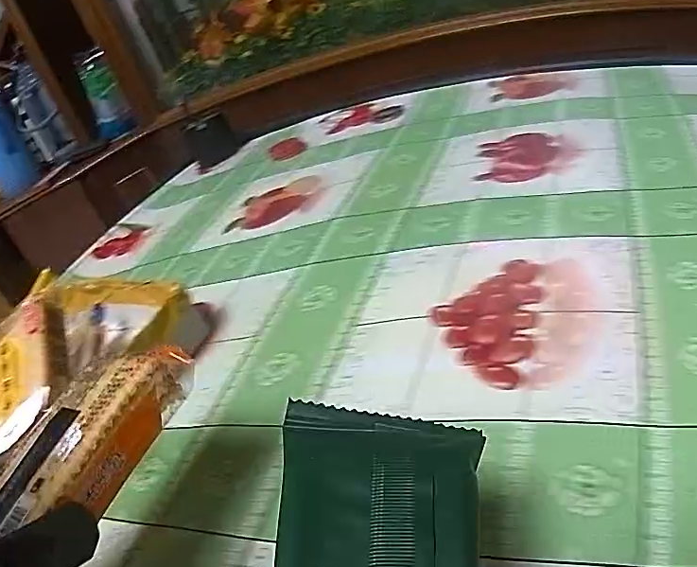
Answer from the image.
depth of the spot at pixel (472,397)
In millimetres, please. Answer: Close to 226 millimetres.
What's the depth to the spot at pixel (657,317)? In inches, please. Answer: The spot at pixel (657,317) sits about 9.0 inches away.
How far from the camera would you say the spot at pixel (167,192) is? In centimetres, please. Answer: Close to 67.1 centimetres.
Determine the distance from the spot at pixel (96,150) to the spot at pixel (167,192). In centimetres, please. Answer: 104.7 centimetres or so.
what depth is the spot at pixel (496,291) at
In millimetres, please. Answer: 280 millimetres.
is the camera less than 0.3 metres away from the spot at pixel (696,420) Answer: Yes
